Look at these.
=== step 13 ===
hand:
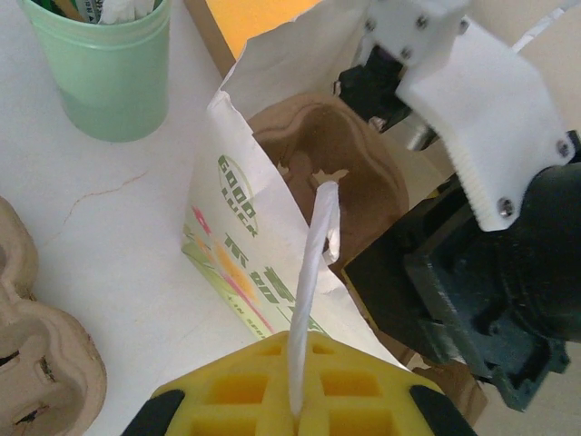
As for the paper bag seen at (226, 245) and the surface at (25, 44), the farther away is the surface at (25, 44).
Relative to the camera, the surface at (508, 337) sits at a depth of 4 inches.
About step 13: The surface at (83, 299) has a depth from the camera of 13 inches.
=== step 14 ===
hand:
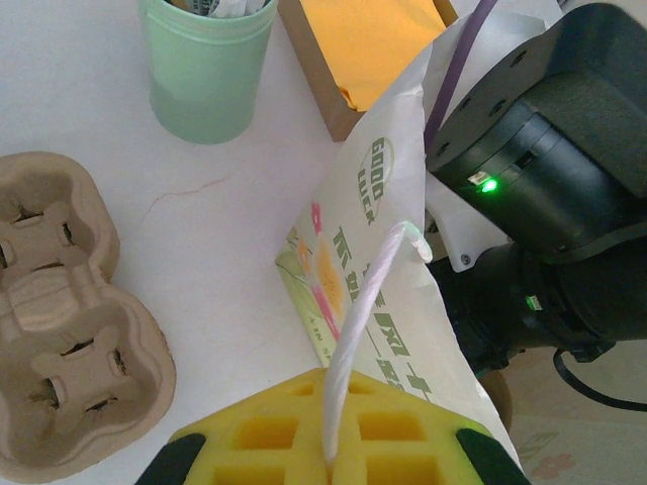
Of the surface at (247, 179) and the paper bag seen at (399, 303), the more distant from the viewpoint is the surface at (247, 179).
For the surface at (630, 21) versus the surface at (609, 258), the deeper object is the surface at (609, 258).
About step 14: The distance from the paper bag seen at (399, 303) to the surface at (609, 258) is 3 inches.
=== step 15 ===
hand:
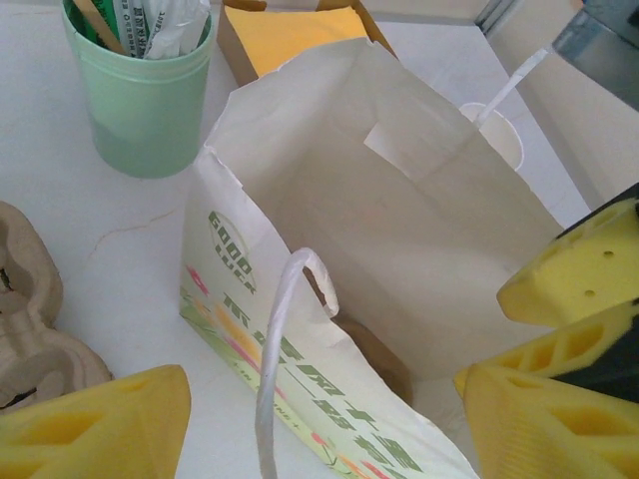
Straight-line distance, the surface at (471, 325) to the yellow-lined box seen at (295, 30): 16 inches.
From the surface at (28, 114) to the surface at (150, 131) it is 6 inches.
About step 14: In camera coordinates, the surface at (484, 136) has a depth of 5 inches.
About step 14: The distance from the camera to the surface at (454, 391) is 5 inches.
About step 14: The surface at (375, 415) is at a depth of 3 inches.
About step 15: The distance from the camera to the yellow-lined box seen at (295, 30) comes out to 19 inches.
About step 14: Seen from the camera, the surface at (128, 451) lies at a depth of 12 inches.
